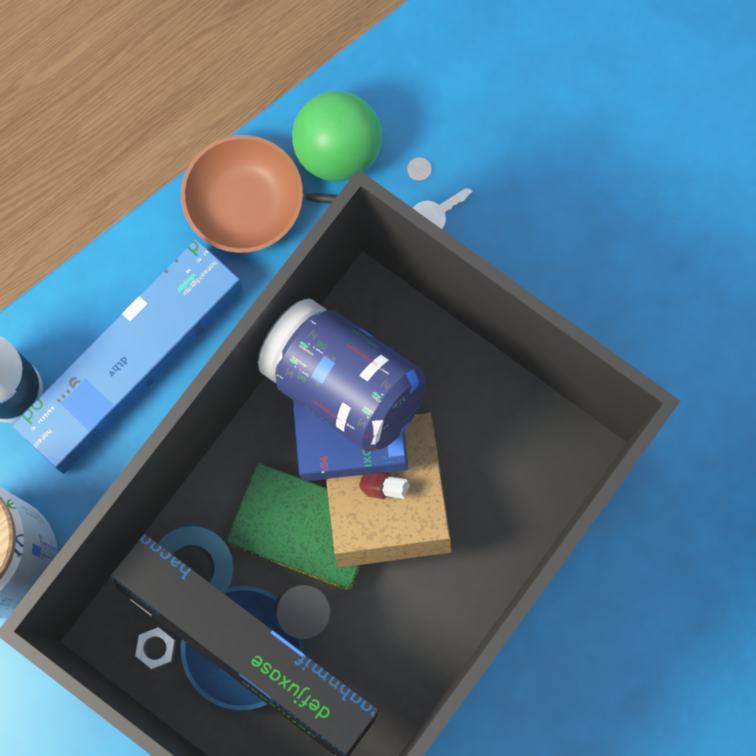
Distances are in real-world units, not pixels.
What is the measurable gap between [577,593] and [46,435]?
0.401 metres

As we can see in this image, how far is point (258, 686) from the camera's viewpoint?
1138mm

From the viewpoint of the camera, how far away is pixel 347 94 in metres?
1.289

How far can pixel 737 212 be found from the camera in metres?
1.327

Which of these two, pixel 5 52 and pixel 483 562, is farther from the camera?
pixel 5 52

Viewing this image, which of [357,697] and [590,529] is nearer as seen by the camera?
[357,697]

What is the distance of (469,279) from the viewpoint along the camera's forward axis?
1.180 m

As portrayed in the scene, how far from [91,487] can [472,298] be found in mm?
315

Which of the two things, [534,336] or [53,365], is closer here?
[534,336]

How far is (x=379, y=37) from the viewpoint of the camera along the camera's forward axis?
53.26 inches

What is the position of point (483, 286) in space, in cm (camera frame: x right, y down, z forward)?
(7.1, -6.1, 117.0)

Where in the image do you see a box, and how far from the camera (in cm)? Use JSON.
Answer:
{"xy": [128, 357], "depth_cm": 126.9}

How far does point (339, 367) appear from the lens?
114.3cm

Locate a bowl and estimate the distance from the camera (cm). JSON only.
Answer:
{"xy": [241, 193], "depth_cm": 132.5}

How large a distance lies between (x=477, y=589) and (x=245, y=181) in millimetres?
353

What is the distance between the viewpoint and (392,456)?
119.8 cm

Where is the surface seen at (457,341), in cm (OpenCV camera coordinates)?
(5.9, -2.7, 130.5)

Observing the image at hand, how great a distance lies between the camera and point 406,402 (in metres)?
1.155

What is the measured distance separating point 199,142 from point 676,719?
1.046 m
